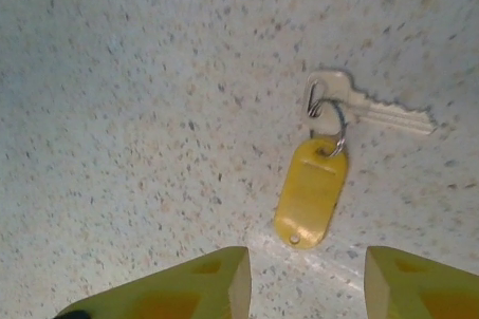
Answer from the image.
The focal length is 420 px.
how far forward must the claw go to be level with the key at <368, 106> 0.074 m
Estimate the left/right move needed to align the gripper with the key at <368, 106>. Right 0.024 m
